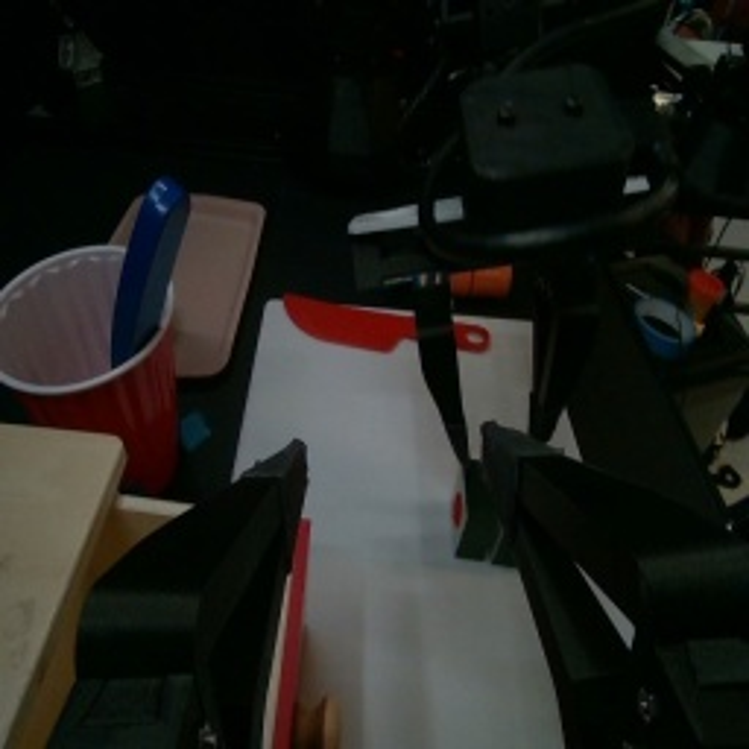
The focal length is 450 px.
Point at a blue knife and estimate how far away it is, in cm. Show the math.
Position in the image: (147, 250)
Opposite edges: (124, 267), (169, 280)
Apparent span = sqrt((169 - 124)^2 + (280 - 267)^2) = 47 px
True span: about 2.2 cm
Depth = focal length * true span / apparent span = 450 * 2.2 / 47 = 21.1 cm
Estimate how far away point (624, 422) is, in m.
0.381
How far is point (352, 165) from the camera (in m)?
0.550
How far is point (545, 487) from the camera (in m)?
0.103
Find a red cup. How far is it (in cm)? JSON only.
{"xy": [74, 352], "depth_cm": 29.0}
